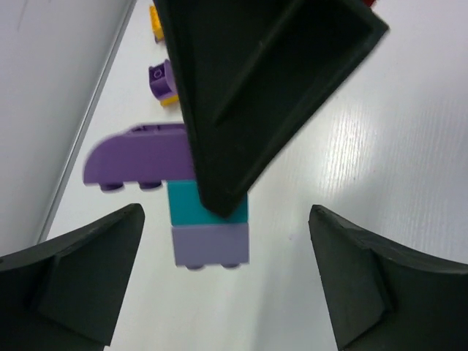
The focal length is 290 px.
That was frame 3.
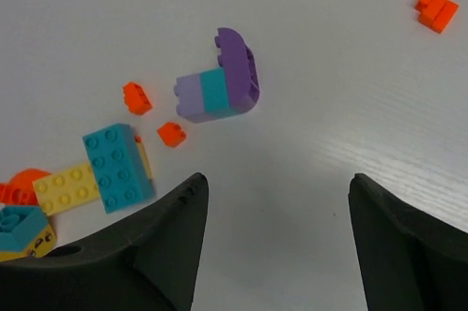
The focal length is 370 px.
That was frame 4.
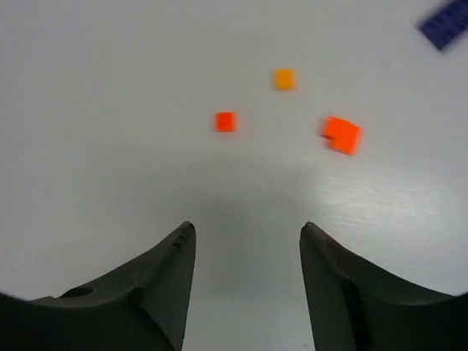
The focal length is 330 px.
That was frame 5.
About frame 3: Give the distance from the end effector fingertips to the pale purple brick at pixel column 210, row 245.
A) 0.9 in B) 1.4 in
B) 1.4 in

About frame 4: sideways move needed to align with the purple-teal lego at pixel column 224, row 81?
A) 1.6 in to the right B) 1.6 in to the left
B) 1.6 in to the left

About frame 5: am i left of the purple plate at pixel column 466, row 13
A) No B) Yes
B) Yes

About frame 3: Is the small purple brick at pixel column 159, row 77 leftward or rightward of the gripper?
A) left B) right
A) left

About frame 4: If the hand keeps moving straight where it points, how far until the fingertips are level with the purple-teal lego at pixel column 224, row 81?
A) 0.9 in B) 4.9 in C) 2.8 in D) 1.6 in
B) 4.9 in

